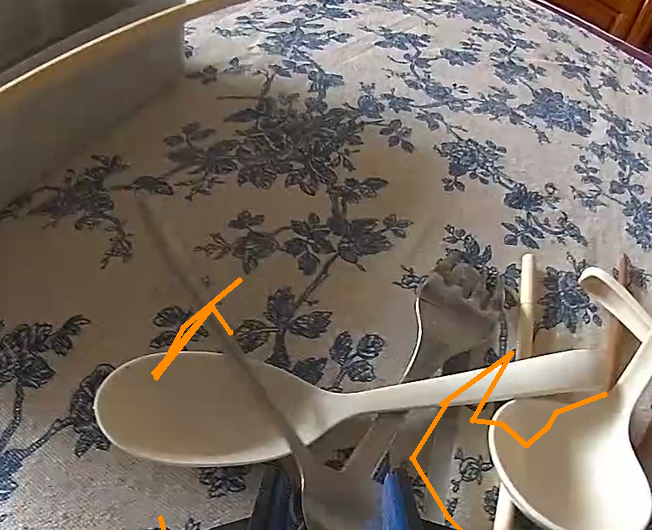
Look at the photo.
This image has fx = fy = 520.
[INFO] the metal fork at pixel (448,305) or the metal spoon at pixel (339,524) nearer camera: The metal spoon.
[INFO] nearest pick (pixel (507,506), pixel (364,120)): Pixel (507,506).
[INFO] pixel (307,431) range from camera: 0.133m.
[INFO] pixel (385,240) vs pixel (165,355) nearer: Pixel (165,355).
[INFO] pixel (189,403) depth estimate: 0.126m.
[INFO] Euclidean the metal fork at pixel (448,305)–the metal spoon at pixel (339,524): 0.082m.
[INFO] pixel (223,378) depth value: 0.134m.
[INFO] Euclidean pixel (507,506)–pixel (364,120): 0.189m.
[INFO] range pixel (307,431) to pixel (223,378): 0.026m.
